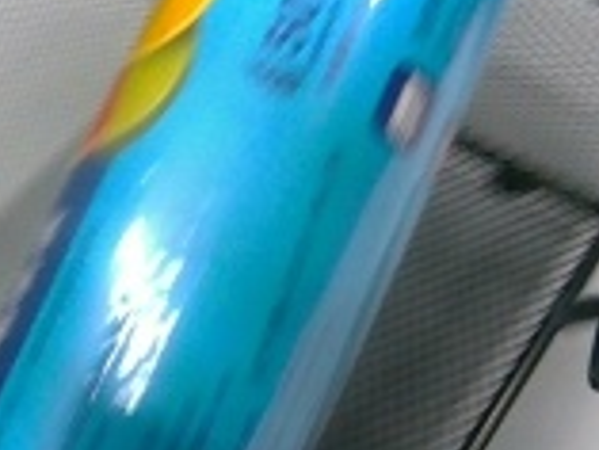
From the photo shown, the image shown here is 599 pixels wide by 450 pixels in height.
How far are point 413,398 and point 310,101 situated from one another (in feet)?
0.404

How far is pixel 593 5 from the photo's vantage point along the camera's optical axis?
0.189 m

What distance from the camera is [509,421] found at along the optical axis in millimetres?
225

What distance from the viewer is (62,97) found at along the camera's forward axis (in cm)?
28.3

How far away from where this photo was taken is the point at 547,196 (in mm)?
248

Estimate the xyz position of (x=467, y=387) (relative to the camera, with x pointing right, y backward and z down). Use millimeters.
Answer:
(42, -222, 42)

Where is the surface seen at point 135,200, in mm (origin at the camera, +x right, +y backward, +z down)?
(-23, -114, -3)

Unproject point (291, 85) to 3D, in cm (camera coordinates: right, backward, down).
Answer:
(-0.1, -11.6, -1.9)

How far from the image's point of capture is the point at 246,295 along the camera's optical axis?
0.369 feet

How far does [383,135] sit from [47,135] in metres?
0.185

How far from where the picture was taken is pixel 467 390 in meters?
0.221

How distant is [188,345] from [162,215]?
0.059 ft

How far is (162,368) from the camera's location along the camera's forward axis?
109 millimetres

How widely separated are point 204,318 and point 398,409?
0.119 meters

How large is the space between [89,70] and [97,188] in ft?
0.600

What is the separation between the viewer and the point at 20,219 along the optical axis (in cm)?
26.1

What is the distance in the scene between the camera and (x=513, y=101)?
229mm
